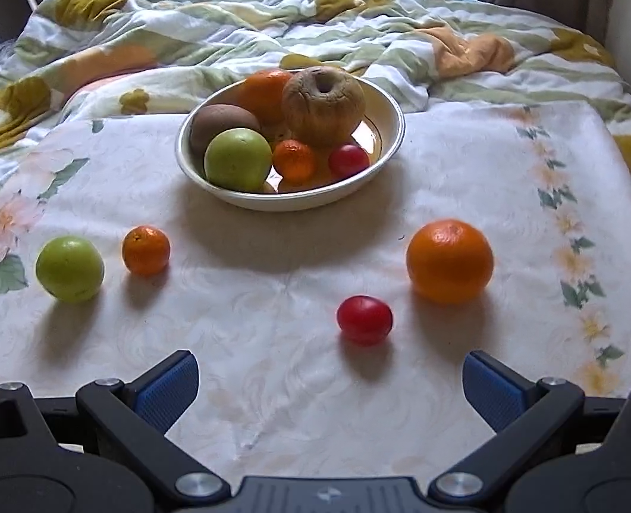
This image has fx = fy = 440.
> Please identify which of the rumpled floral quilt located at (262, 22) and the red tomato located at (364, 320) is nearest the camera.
The red tomato.
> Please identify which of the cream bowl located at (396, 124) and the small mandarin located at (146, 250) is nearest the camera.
The small mandarin.
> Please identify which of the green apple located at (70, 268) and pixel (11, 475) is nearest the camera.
Pixel (11, 475).
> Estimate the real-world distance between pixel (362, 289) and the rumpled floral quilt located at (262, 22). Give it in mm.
949 millimeters.
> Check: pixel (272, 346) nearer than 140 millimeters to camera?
Nope.
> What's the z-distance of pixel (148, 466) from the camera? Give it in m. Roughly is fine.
0.06 meters.
